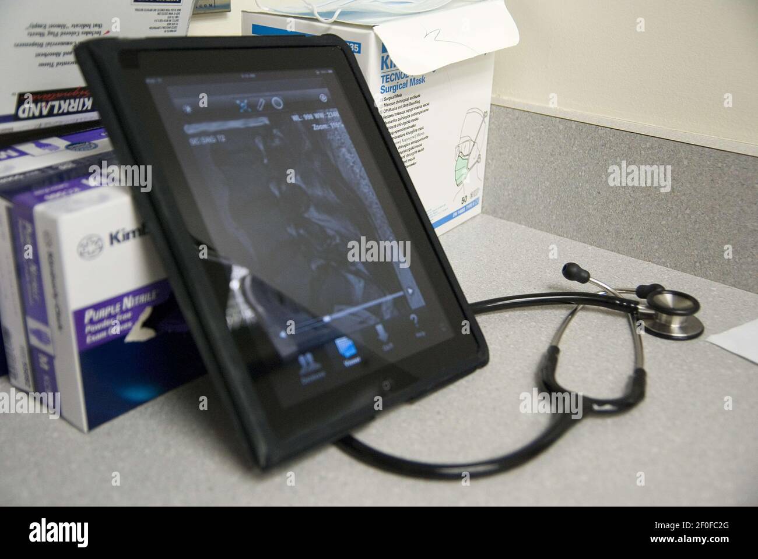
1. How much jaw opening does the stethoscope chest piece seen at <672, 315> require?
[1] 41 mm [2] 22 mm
[1]
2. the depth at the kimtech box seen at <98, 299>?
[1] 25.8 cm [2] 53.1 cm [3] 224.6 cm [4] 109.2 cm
[2]
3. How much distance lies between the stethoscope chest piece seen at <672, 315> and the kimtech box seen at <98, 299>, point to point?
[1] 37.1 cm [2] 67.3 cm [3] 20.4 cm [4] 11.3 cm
[1]
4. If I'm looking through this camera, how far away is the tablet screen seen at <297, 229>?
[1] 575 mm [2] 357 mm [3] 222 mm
[1]
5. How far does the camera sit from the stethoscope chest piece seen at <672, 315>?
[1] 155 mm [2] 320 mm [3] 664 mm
[3]
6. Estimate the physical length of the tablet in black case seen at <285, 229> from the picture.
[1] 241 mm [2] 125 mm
[1]
